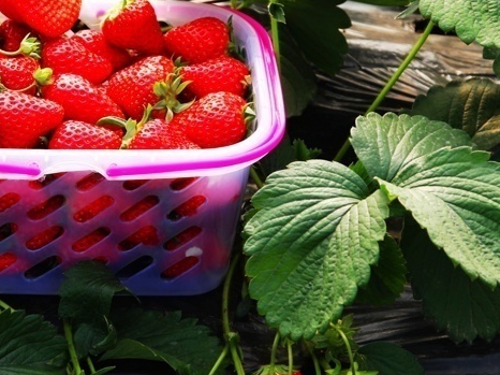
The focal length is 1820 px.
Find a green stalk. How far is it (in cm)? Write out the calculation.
Location: (392, 81)
Edges: (334, 162), (434, 20)
Apparent span = √((434 - 334)² + (162 - 20)²) = 174 px
Actual span ≈ 8.1 cm
Distance = focal length · actual span / apparent span = 1820 · 8.1 / 174 = 84.7 cm
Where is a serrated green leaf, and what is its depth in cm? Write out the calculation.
Location: (312, 244)
Edges: (282, 333), (338, 164)
Apparent span = √((338 - 282)² + (333 - 164)²) = 178 px
Actual span ≈ 7.4 cm
Distance = focal length · actual span / apparent span = 1820 · 7.4 / 178 = 75.7 cm
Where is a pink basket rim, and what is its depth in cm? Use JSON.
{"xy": [74, 159], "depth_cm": 79.2}
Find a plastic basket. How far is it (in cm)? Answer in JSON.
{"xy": [62, 190], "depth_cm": 81.6}
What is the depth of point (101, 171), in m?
0.791
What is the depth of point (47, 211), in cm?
83.0
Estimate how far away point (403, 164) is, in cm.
79.0
